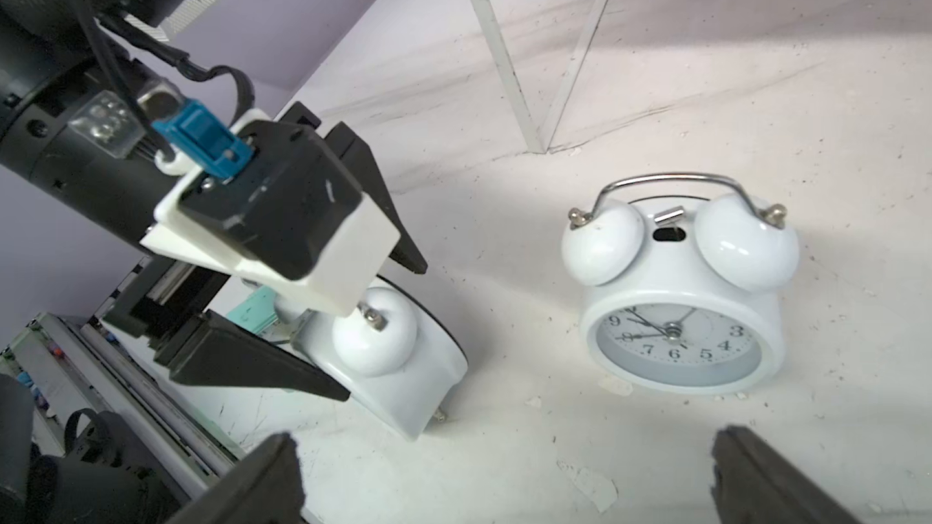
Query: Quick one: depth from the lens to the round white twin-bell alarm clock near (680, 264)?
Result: 16.3 cm.
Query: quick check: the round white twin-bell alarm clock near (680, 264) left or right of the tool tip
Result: Right.
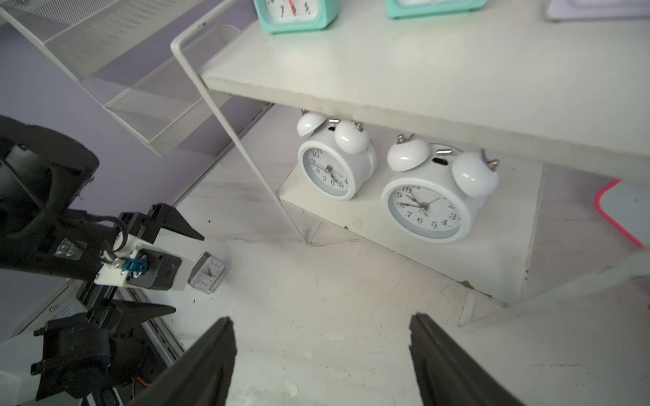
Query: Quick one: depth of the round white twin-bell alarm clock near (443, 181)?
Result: 18.2 cm.
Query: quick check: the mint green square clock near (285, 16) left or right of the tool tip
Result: Left.
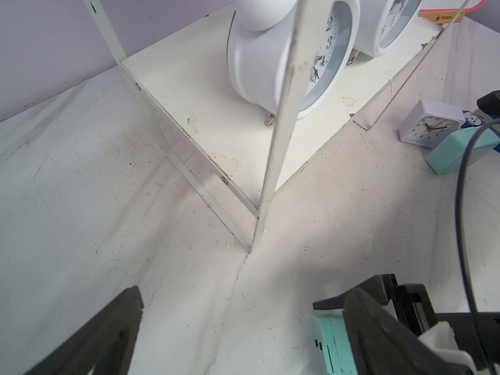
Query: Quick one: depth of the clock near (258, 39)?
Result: 12.5 cm.
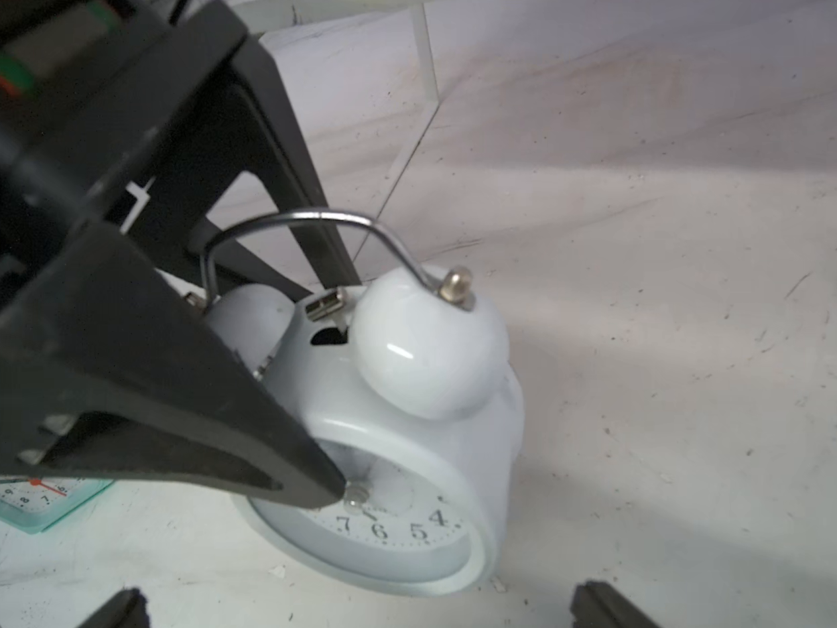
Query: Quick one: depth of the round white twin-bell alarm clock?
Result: 9.3 cm.
